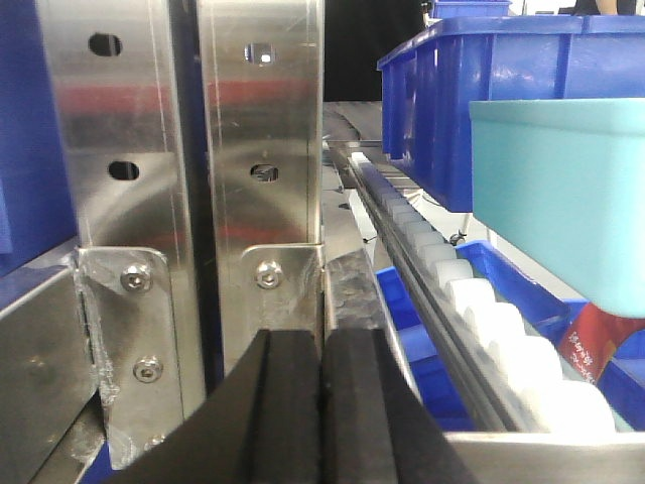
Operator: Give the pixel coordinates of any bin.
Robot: column 474, row 81
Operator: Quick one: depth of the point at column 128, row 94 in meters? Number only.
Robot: 0.207
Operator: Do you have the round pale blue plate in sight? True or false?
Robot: False
